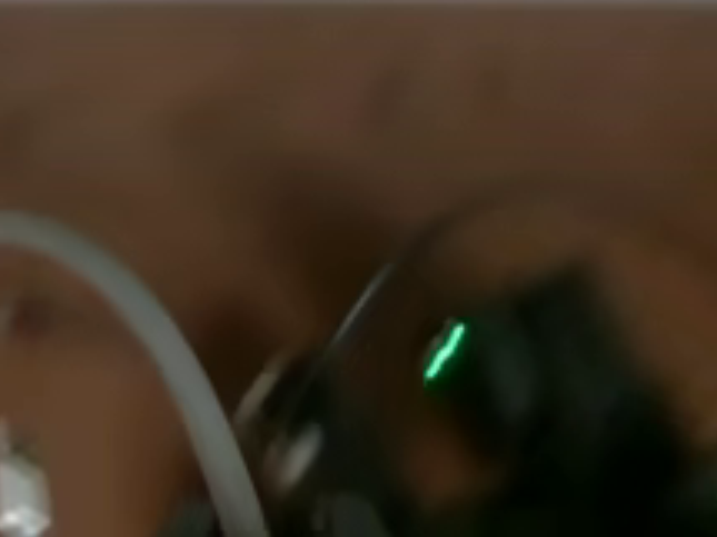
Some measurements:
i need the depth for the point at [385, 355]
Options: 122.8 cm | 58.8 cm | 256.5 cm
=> 58.8 cm
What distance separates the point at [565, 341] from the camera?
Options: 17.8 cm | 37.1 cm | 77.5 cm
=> 37.1 cm
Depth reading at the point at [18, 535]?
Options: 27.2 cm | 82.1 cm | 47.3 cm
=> 47.3 cm
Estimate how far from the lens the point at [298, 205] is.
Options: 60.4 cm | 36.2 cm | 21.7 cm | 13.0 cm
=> 60.4 cm
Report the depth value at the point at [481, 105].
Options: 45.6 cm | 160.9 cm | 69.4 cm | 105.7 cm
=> 69.4 cm
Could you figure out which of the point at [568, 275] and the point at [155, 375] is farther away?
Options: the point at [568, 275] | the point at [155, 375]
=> the point at [155, 375]
